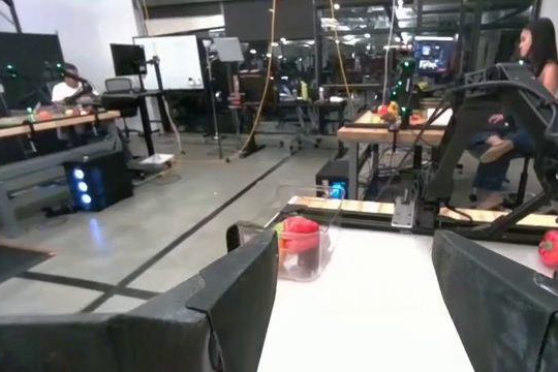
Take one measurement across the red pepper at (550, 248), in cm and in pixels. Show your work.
Physical size: about 7.2 cm
Edge pixels: (548, 266), (554, 230)
Size in pixels = sqrt((554 - 548)^2 + (266 - 230)^2) = 36 px
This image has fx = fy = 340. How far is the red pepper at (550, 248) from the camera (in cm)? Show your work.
Distance from the camera = focal length * physical size / size in pixels = 340 * 7.2 / 36 = 68.0 cm
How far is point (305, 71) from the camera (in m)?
4.562
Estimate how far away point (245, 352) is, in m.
0.076
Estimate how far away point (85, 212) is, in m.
3.092
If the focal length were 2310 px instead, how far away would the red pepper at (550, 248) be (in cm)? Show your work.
Distance from the camera = focal length * physical size / size in pixels = 2310 * 7.2 / 36 = 462.0 cm
